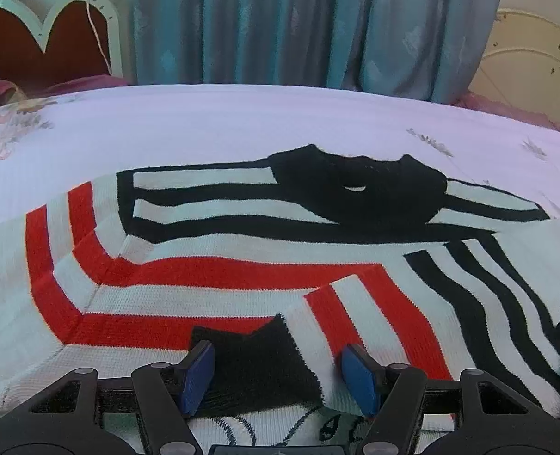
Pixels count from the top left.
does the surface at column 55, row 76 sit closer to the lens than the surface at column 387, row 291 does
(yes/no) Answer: No
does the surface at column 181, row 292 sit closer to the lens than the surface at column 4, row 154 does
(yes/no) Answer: Yes
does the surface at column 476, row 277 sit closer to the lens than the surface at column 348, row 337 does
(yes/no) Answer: No
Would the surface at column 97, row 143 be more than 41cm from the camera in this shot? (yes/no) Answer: No
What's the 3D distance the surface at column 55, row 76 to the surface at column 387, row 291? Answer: About 174.0cm
